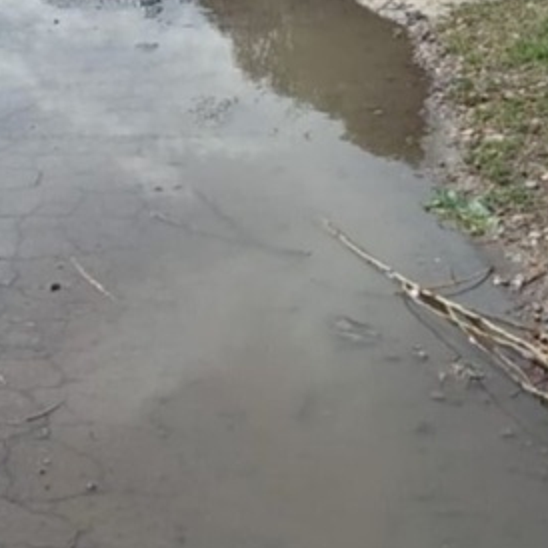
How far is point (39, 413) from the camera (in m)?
4.512
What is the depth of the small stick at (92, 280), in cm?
522.7
